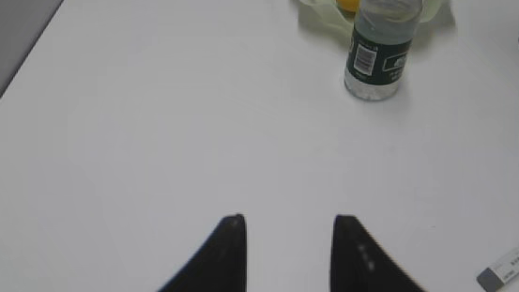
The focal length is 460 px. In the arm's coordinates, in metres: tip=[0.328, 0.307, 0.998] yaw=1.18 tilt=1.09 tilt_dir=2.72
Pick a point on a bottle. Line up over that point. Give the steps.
Bottle: pixel (387, 19)
Where the gripper would land: below the picture
Gap right in the picture ≈ 0.099 m
Gap up in the picture ≈ 0.293 m
Picture right, in the arm's axes = (cos(yaw), sin(yaw)) = (cos(1.18), sin(1.18)) = (0.381, 0.925)
Picture up, in the arm's axes = (-sin(yaw), cos(yaw)) = (-0.925, 0.381)
Move = gap right * picture right + gap up * picture up = 0.099 * (0.381, 0.925) + 0.293 * (-0.925, 0.381) = (-0.233, 0.203) m
Target = tip + move = (0.328, 0.307) + (-0.233, 0.203) = (0.095, 0.510) m
Distance to move = sqrt((-0.233)^2 + 0.203^2) = 0.309 m
Already lined up (within 0.02 m)? 0.309 >= 0.02, so no
